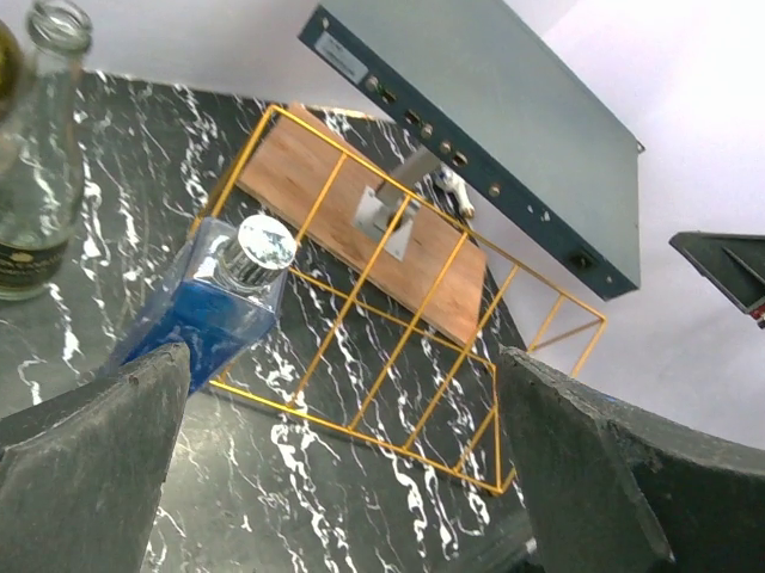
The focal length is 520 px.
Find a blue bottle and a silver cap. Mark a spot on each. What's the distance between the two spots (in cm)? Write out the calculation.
Blue bottle: pixel (210, 309), depth ≈ 29.4 cm
Silver cap: pixel (257, 253), depth ≈ 27.6 cm
Offset across the image ≈ 4.3 cm
Depth offset = 29.4 - 27.6 = 1.8 cm
Straight-line distance = √(offset across the image² + depth offset²) = √(4.3² + 1.8²) = 4.7 cm
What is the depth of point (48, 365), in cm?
47.2
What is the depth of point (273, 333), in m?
0.628
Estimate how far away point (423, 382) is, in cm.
73.9
